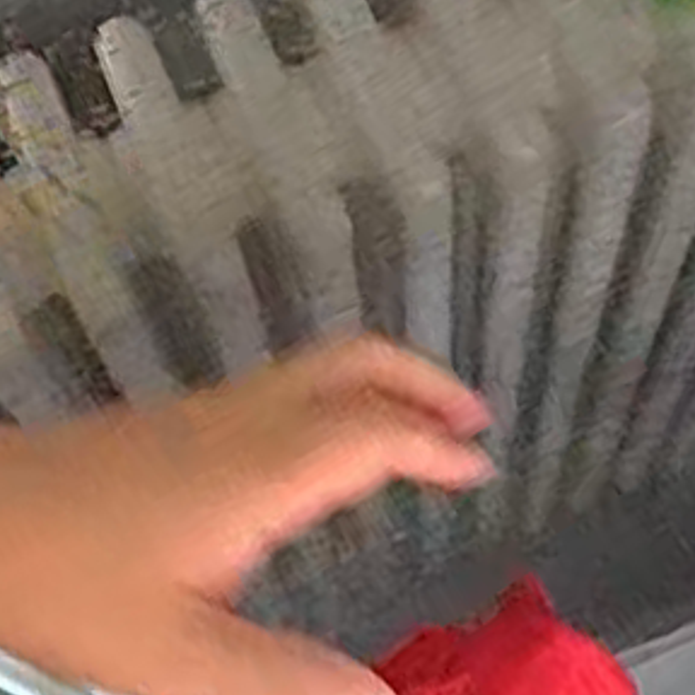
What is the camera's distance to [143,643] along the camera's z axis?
1.069 ft

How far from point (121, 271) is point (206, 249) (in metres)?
0.04

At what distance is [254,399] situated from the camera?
0.36 m

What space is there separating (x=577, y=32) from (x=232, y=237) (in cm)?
17.5

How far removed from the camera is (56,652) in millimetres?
327

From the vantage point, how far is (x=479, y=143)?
2.058 feet

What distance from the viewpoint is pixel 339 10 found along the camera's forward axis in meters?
0.61

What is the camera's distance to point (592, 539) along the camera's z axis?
3.707 feet

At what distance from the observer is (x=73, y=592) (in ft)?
1.07

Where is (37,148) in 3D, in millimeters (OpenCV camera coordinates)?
(-130, -83, 584)

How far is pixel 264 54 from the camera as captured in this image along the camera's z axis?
24.17 inches

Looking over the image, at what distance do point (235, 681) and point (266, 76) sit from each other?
0.35 m

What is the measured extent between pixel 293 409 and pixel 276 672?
6.7cm

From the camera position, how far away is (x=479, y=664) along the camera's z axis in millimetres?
440

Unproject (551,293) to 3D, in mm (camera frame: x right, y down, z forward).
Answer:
(114, -30, 775)

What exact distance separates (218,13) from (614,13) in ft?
0.57

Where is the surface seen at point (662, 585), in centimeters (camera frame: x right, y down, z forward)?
(26.7, 20.1, 117.3)
